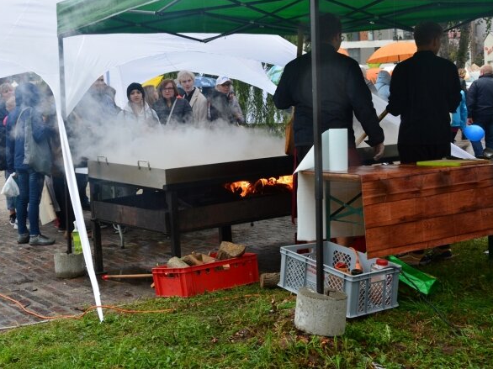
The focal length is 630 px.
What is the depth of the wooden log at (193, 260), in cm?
548.4
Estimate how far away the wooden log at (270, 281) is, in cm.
516.4
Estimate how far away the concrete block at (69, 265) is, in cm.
638.7
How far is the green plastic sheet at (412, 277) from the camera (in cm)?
465.2
